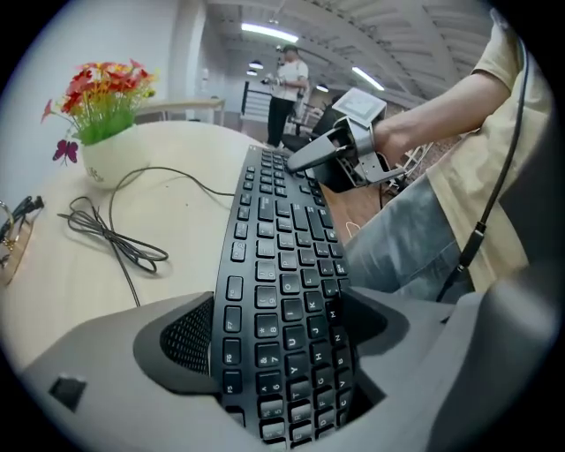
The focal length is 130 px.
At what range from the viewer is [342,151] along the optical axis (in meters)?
0.175

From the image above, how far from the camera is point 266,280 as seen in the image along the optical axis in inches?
4.13

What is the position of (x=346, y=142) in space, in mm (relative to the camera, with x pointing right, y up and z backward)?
(104, 131, -178)

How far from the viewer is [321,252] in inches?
5.27

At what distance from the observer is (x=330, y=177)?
21.4 cm

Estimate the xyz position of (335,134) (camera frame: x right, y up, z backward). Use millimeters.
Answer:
(86, 145, -180)

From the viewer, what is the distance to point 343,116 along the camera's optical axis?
6.30 inches

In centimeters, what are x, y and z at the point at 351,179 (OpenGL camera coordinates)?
(11.4, 7.3, -19.3)

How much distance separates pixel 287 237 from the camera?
0.441ft

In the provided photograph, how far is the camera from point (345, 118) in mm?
158

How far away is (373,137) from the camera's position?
150 millimetres

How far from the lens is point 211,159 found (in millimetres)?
224
